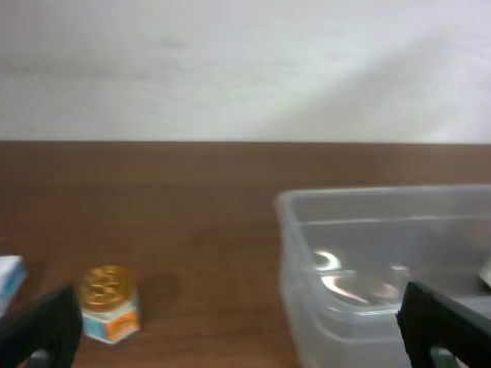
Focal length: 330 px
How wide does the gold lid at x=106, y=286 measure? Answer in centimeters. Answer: 3.8
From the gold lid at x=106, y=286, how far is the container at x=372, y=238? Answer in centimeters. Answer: 24.5
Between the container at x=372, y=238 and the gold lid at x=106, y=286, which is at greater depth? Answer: container
